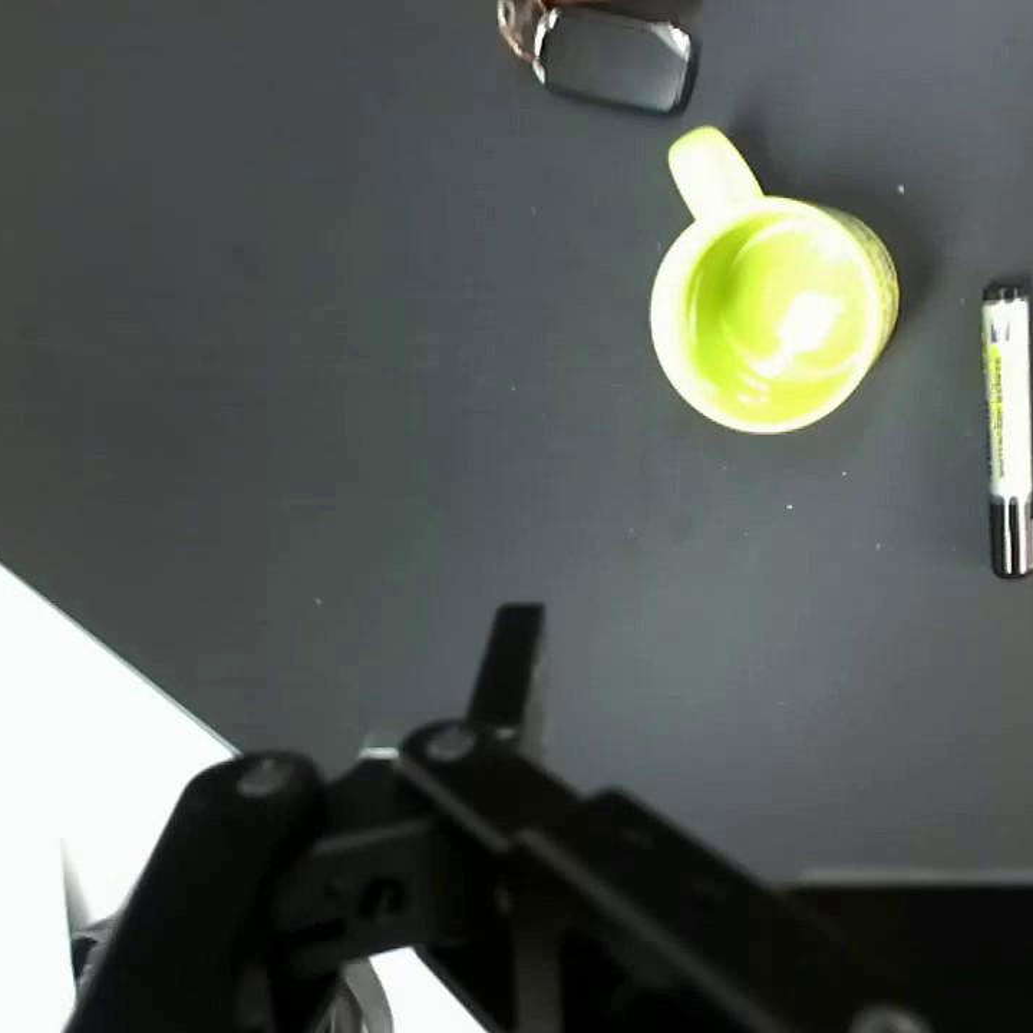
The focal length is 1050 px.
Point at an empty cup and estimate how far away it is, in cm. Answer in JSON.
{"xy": [778, 316], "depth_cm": 47.9}
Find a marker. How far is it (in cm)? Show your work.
Pixel: (1012, 418)
Endpoints: (1005, 281), (1015, 579)
Apparent span = √((1015 − 1005)² + (579 − 281)²) = 298 px
True span ≈ 13.0 cm
Distance = focal length × true span / apparent span = 1050 × 13.0 / 298 = 45.8 cm
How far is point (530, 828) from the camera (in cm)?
9.4
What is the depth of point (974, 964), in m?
0.086
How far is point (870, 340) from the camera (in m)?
0.387
